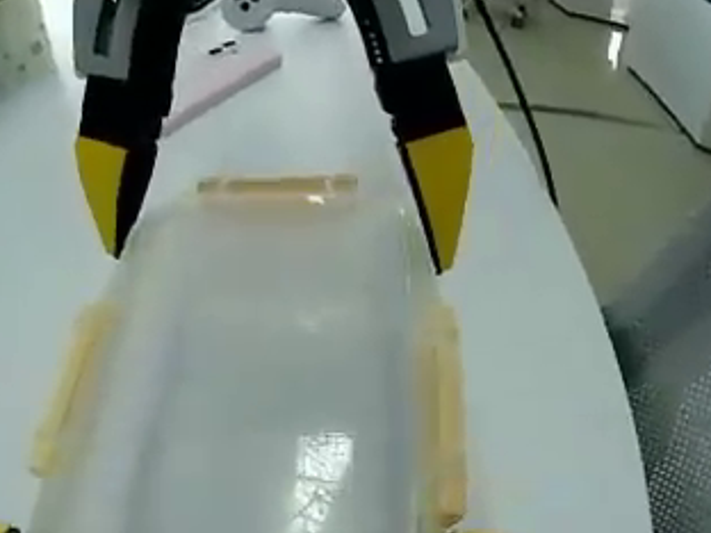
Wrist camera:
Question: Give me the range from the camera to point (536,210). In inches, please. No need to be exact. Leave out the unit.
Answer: 11

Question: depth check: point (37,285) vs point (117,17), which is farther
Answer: point (37,285)

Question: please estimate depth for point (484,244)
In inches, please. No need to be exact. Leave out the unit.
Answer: 10

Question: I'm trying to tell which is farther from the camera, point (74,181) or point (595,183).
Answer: point (595,183)

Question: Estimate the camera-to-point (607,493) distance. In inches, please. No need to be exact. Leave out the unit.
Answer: 7

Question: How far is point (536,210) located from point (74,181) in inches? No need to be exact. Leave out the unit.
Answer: 12

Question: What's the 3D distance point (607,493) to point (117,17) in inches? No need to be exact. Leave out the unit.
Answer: 10

